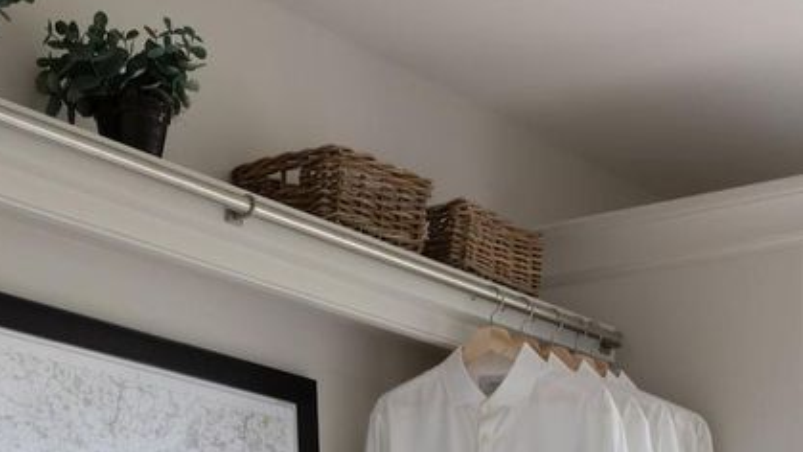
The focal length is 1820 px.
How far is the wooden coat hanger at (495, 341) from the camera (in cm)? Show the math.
Edges: (461, 351), (539, 344)
True size ≈ 13.7 cm
Apparent size = √((539 - 461)² + (351 - 344)²) = 78 px
Depth = focal length × true size / apparent size = 1820 × 13.7 / 78 = 319.7 cm
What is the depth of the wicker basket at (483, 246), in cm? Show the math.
Edges: (427, 221), (543, 264)
True size ≈ 22.2 cm
Apparent size = √((543 - 427)² + (264 - 221)²) = 124 px
Depth = focal length × true size / apparent size = 1820 × 22.2 / 124 = 325.8 cm
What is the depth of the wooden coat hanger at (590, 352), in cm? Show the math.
Edges: (578, 337), (606, 373)
True size ≈ 8.4 cm
Apparent size = √((606 - 578)² + (373 - 337)²) = 46 px
Depth = focal length × true size / apparent size = 1820 × 8.4 / 46 = 332.3 cm
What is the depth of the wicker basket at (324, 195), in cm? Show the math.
Edges: (235, 166), (427, 237)
True size ≈ 33.6 cm
Apparent size = √((427 - 235)² + (237 - 166)²) = 205 px
Depth = focal length × true size / apparent size = 1820 × 33.6 / 205 = 298.3 cm
